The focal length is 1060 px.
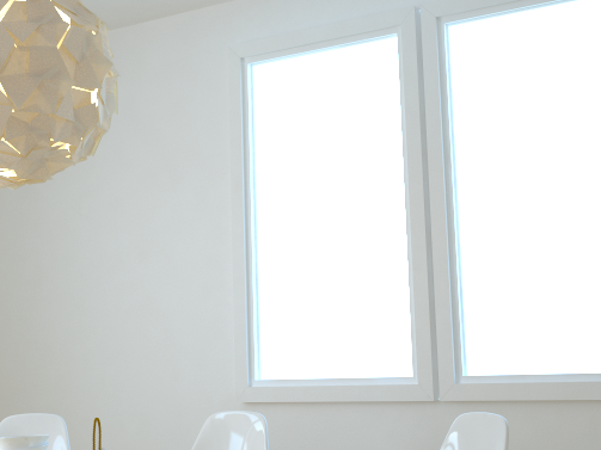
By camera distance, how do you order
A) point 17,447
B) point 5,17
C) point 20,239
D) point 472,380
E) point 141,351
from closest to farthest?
1. point 5,17
2. point 17,447
3. point 472,380
4. point 141,351
5. point 20,239

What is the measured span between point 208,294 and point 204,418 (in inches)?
21.5

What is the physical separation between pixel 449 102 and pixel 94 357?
6.93 feet

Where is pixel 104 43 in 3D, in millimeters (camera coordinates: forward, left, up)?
(3055, 568, 526)

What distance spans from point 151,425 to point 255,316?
0.76m

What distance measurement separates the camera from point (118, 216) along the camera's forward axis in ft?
16.6

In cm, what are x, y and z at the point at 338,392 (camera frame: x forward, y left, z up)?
(428, -15, -67)

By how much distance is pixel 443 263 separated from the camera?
13.4ft

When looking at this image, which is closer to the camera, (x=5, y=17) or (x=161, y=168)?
(x=5, y=17)

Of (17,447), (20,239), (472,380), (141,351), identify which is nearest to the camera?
(17,447)

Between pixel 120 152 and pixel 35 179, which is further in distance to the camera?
pixel 120 152

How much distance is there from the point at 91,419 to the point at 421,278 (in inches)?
72.9

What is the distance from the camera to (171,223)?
4878 millimetres

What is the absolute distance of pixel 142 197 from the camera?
499cm

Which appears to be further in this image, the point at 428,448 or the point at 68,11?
the point at 428,448

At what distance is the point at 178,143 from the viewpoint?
4898 mm

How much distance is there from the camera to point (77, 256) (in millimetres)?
5173

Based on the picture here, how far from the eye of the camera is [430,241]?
4.17 metres

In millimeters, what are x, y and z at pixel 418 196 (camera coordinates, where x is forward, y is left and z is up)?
(4171, -467, 114)

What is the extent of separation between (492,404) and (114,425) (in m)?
1.88

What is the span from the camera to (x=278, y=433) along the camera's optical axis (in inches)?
176

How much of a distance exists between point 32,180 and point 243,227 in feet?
5.45

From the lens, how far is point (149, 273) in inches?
194
